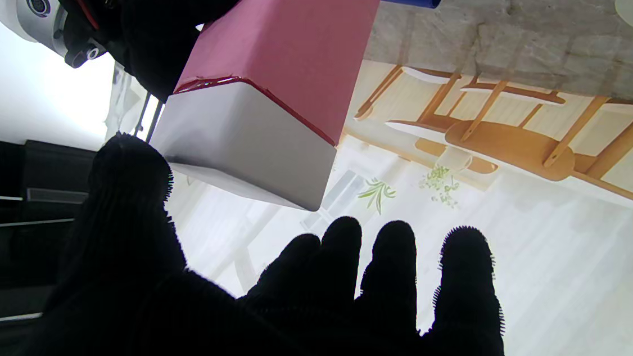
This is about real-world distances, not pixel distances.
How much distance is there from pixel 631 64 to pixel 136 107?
1532mm

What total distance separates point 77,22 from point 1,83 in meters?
3.782

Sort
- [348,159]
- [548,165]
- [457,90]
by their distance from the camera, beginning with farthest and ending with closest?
[348,159]
[457,90]
[548,165]

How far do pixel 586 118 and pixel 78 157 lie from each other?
4.506 m

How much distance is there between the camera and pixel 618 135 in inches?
14.11

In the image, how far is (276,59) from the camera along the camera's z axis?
11.2 cm

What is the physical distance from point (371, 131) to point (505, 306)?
1.312ft

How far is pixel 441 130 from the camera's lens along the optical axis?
0.519 meters

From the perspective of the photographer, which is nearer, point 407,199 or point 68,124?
point 407,199

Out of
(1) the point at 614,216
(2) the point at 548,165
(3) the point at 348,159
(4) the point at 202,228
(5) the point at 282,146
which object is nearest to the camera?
(5) the point at 282,146

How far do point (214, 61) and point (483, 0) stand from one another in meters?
0.315

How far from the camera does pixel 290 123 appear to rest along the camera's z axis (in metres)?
0.116

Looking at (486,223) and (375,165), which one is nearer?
(486,223)

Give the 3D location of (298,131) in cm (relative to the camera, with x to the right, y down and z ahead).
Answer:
(-0.7, -1.8, 11.8)

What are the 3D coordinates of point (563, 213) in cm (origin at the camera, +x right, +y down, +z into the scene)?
(27.8, 4.1, 35.1)

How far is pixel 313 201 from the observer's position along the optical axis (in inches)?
4.89

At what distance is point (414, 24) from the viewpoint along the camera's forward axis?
0.440 metres

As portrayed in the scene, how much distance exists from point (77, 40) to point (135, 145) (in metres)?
0.150

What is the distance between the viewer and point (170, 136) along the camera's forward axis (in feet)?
0.395

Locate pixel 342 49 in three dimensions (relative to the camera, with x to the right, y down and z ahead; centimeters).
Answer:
(1.1, -5.6, 13.3)

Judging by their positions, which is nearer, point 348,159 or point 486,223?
point 486,223

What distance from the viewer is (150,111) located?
1.240 metres

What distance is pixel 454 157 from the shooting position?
475 mm
